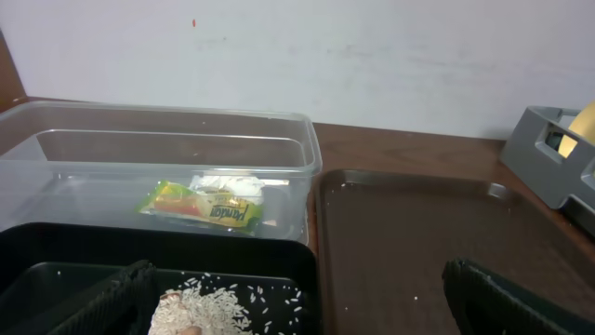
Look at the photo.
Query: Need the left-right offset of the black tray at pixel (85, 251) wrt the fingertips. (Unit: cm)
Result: 19.6 to the left
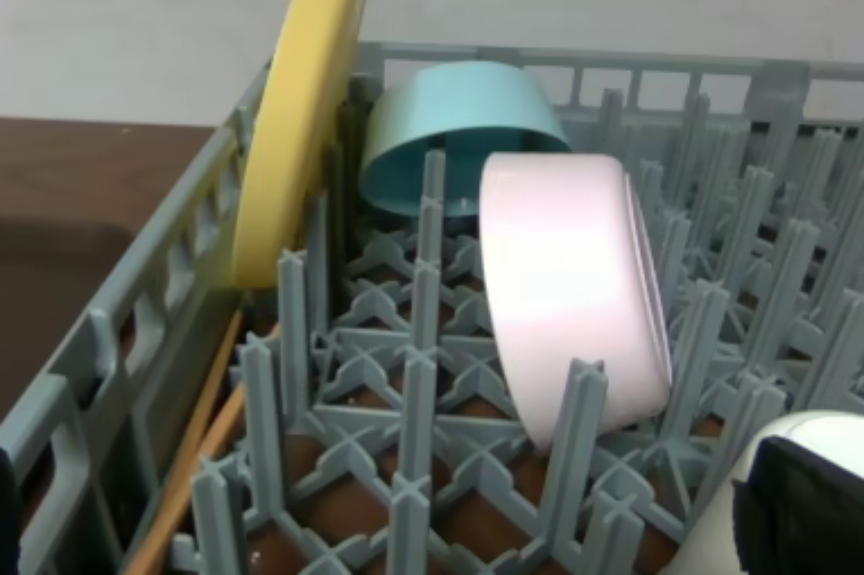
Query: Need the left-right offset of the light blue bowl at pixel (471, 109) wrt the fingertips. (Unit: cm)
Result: 4.9 to the right
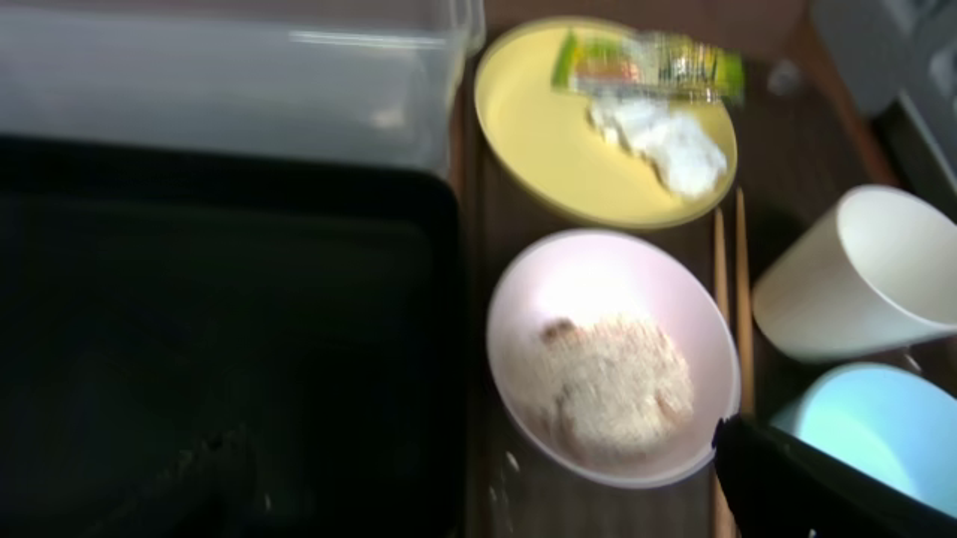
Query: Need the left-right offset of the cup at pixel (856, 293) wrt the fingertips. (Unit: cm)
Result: 17.1 to the right
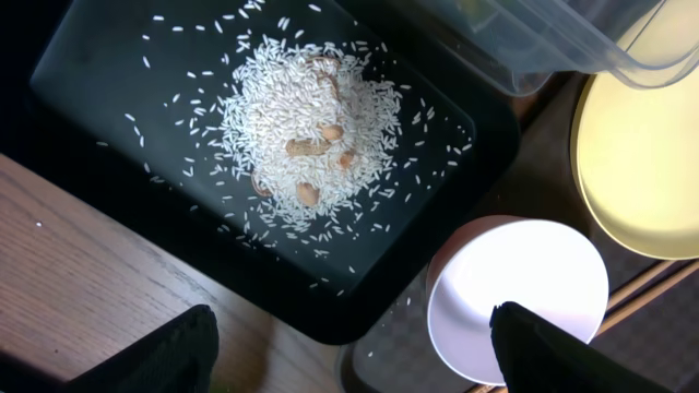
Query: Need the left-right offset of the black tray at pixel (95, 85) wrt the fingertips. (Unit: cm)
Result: 15.8 to the left
